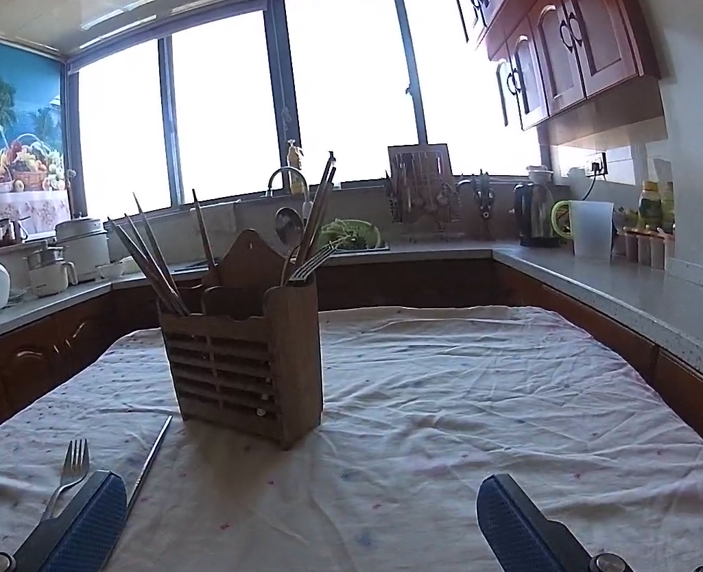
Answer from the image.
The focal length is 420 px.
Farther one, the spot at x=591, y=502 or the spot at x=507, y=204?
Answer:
The spot at x=507, y=204.
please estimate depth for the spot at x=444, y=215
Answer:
1.73 meters.
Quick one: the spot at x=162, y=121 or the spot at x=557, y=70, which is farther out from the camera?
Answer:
The spot at x=162, y=121.
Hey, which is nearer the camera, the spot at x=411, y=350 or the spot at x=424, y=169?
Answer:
The spot at x=411, y=350.
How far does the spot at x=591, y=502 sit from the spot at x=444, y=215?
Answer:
1.58 meters.
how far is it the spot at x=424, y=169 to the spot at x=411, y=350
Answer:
1.30 meters.
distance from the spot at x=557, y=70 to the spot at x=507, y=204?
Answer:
0.69 meters.
